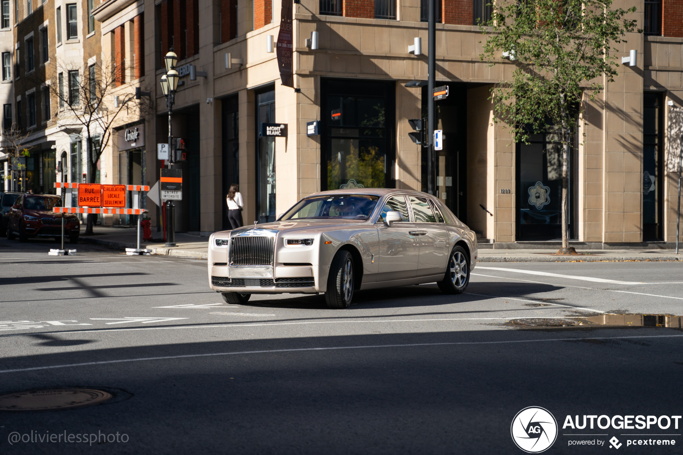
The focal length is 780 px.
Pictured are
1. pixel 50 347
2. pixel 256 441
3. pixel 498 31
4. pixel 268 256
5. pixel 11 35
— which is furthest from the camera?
pixel 11 35

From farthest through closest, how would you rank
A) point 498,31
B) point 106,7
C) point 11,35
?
point 11,35, point 106,7, point 498,31

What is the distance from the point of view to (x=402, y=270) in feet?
35.9

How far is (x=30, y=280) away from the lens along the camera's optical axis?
45.2ft

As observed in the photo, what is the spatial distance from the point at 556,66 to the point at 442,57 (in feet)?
12.8

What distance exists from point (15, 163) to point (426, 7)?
33390mm

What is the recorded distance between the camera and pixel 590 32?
2202 cm

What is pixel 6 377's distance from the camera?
5.80m

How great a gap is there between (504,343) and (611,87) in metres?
20.4

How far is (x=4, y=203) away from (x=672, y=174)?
82.0 feet

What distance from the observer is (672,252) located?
24.7m

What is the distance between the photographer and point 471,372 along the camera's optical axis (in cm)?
605

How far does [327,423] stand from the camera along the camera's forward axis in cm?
459

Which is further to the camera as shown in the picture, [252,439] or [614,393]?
[614,393]

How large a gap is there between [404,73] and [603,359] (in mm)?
18588

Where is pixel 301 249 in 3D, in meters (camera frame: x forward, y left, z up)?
(9.62, 0.50, -0.28)

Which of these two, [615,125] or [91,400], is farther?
[615,125]

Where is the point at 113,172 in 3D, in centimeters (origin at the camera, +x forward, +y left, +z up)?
(3850, 1129, 274)

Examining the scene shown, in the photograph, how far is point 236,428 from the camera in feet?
14.7

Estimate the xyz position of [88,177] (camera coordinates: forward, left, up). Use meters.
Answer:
(39.75, 12.89, 2.53)

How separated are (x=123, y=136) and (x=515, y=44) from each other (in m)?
21.9

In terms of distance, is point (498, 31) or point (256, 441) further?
point (498, 31)

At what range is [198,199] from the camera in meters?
31.9
